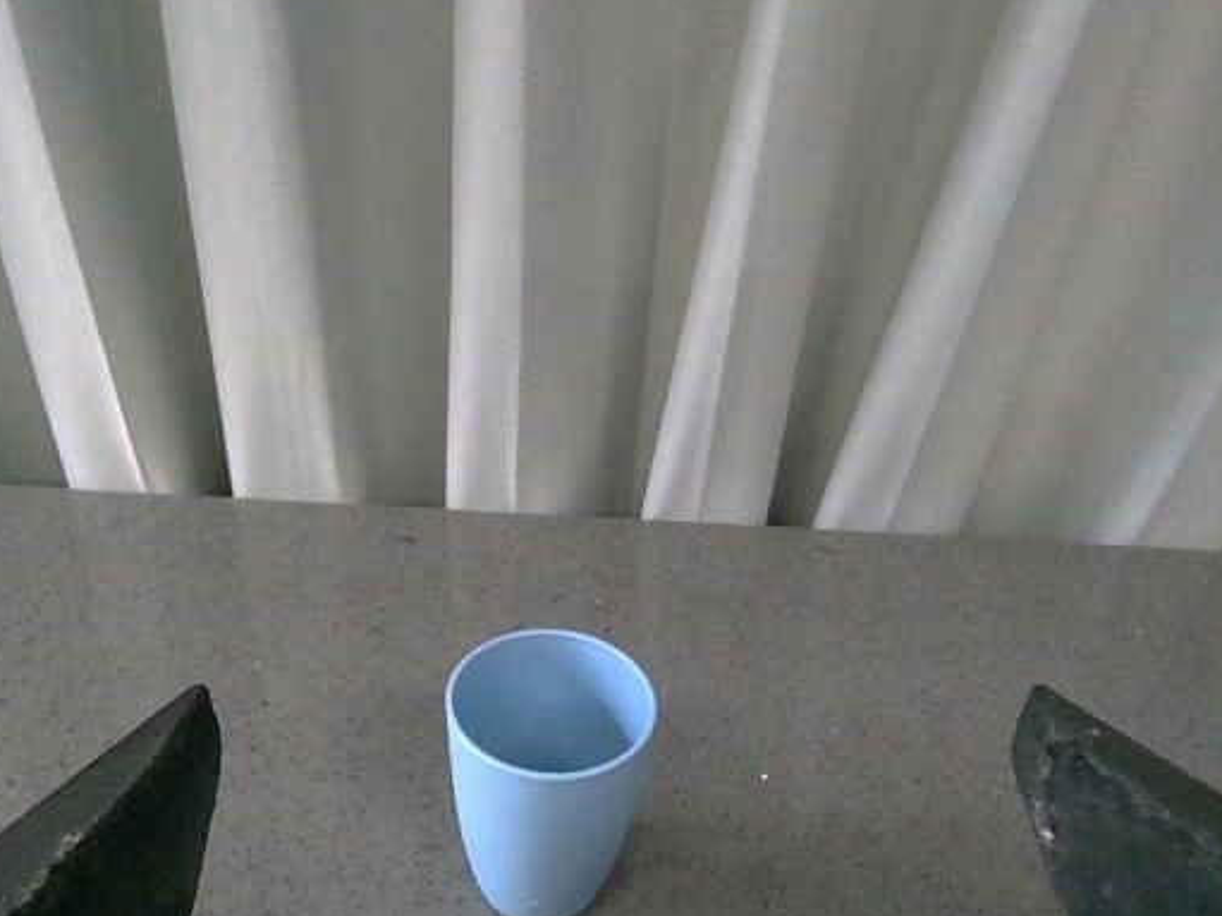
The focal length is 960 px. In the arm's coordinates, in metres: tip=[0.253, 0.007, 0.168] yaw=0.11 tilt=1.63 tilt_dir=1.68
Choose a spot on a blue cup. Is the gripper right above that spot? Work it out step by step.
Blue cup: at (548, 709)
Going straight down, the gripper lands: below the picture
Error right in the picture: about 0.010 m
Error up in the picture: about 0.242 m
Picture right, in the arm's axes = (cos(yaw), sin(yaw)) = (cos(0.11), sin(0.11)) = (0.994, 0.110)
Picture up, in the arm's axes = (-sin(yaw), cos(yaw)) = (-0.110, 0.994)
Move = error right * picture right + error up * picture up = 0.010 * (0.994, 0.110) + 0.242 * (-0.110, 0.994) = (-0.017, 0.242) m
New position = tip + move = (0.253, 0.007) + (-0.017, 0.242) = (0.236, 0.249) m
Distance to move = sqrt((-0.017)^2 + 0.242^2) = 0.243 m
Lined up (within 0.02 m)? 0.243 >= 0.02, so no
